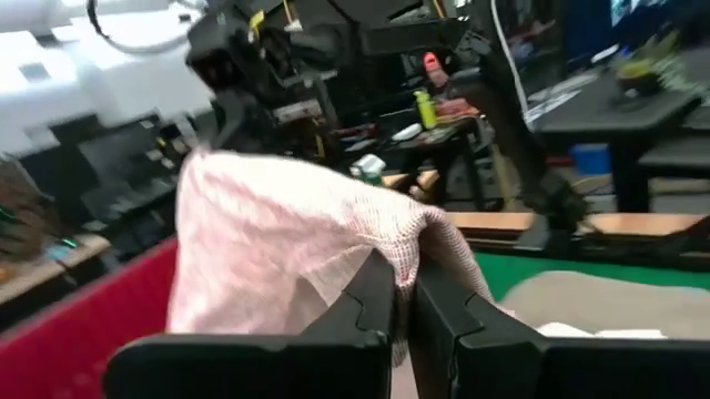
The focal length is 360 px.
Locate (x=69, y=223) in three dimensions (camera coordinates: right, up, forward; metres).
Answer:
(-2.134, -0.149, 2.623)

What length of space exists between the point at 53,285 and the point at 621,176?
305.4 centimetres

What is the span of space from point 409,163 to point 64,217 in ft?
8.307

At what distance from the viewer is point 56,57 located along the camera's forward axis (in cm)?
285.5

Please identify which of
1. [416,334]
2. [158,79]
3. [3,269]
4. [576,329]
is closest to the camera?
[416,334]

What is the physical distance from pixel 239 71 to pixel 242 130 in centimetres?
5.6

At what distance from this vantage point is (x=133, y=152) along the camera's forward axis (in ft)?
9.463

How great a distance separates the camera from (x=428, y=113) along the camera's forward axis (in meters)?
2.588

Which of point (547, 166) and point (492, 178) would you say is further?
point (492, 178)

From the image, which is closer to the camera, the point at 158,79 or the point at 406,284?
the point at 406,284

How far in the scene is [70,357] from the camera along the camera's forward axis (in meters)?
0.662

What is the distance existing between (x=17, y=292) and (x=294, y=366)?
2.979m

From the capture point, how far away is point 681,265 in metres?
0.543

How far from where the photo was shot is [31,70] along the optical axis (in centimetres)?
276.6

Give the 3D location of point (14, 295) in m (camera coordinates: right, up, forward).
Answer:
(-2.061, -0.554, 2.136)

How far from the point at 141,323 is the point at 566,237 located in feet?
2.854

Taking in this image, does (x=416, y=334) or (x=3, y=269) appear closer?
(x=416, y=334)

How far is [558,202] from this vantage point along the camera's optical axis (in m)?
0.610

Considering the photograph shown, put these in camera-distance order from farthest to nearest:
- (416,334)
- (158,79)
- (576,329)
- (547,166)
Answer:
(158,79)
(547,166)
(576,329)
(416,334)

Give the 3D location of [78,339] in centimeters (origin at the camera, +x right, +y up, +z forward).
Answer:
(-53.0, -25.9, 67.2)

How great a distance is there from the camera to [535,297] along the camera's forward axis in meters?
0.495

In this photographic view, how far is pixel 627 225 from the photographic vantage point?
683 millimetres

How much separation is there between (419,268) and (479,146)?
2.912 m
